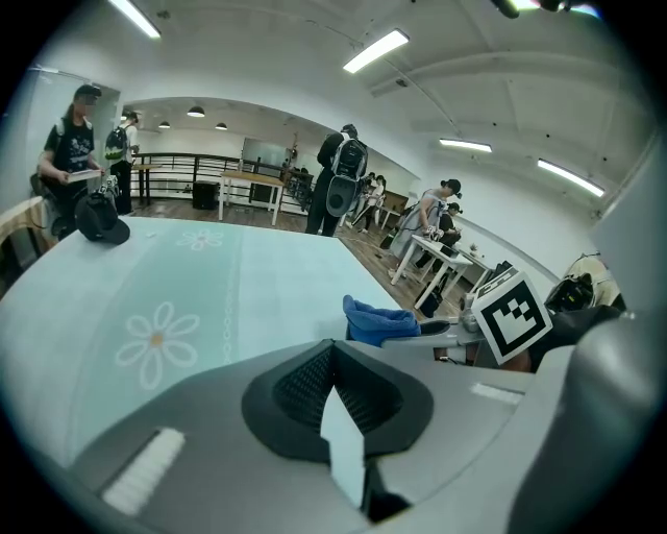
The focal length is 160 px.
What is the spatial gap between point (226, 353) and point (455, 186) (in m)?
2.359

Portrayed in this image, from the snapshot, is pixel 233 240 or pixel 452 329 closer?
pixel 452 329

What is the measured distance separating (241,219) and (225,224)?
2.251m

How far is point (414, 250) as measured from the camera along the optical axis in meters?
1.906

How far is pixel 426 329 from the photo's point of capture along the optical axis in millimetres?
194

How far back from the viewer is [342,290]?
16.86 inches

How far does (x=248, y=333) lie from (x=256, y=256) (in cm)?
26.1

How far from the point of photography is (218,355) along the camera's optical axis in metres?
0.187

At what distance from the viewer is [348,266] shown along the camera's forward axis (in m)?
0.564

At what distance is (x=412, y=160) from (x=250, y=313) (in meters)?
5.396

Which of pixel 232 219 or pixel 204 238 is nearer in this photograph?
pixel 204 238

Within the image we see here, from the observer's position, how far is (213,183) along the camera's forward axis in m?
2.246

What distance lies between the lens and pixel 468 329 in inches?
5.13

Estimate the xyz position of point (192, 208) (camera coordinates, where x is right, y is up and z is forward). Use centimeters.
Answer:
(-256.3, 101.4, 223.2)

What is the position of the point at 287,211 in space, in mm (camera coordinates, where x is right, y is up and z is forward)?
(-1046, 1215, 3487)

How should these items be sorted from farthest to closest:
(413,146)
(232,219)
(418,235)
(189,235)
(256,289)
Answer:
(413,146) > (232,219) > (418,235) > (189,235) > (256,289)

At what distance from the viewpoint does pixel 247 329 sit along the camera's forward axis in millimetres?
243

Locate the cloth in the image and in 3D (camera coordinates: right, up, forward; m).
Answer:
(375, 318), at (0.057, -0.073, 0.195)
